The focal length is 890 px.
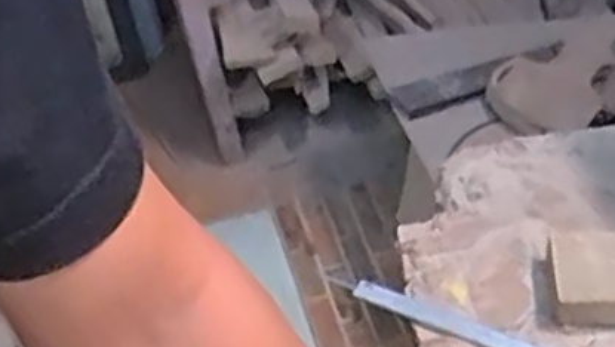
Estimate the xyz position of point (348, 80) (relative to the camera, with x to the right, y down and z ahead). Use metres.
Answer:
(0.081, -0.176, 1.708)

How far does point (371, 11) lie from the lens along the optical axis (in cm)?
166.8

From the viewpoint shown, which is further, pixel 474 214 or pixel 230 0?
pixel 230 0

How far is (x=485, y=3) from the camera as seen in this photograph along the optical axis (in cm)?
163.2

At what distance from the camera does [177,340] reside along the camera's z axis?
335 millimetres

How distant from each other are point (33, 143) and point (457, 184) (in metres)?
0.541

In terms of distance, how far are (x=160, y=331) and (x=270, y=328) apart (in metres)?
0.048

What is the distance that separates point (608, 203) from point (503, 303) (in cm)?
14.2

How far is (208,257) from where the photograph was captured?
34.5 centimetres

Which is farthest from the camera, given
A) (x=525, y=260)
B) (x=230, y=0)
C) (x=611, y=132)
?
(x=230, y=0)

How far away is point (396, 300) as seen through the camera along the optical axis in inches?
26.83

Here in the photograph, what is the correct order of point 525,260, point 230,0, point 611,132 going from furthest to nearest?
1. point 230,0
2. point 611,132
3. point 525,260

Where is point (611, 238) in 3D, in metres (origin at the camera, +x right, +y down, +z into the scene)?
(0.233, 0.049, 0.663)

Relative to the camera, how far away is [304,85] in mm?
1722

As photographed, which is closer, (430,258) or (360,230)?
(430,258)

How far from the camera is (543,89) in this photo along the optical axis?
1.339 meters

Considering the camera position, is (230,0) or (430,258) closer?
(430,258)

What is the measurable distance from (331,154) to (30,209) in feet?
4.846

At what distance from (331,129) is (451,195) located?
1.000 m

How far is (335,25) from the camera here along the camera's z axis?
1.699m

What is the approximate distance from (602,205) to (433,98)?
0.679 m

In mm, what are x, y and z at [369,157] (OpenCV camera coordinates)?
(122, -30, 1733)

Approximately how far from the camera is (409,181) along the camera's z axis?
1655mm
